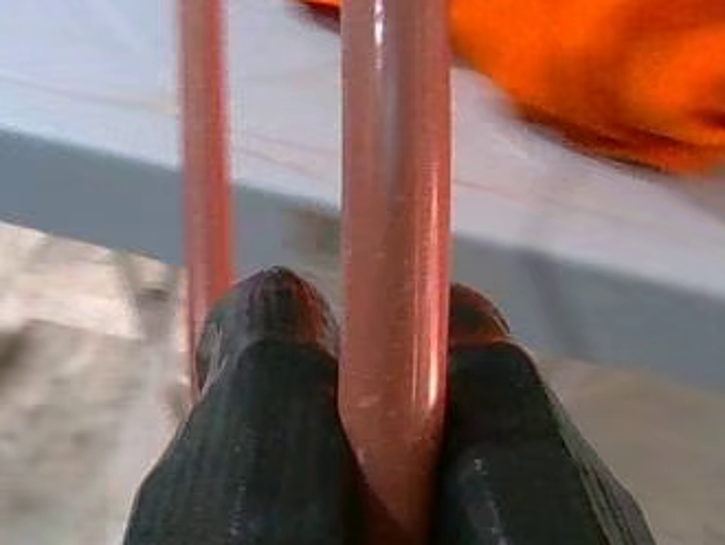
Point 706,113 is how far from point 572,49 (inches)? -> 2.0 inches
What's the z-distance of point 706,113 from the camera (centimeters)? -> 32.9 centimeters
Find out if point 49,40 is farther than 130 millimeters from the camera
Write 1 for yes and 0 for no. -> 1
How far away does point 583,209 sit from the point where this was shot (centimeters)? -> 28.8 centimeters
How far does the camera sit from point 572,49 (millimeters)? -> 331 millimeters
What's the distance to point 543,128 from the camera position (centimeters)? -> 33.4 centimeters
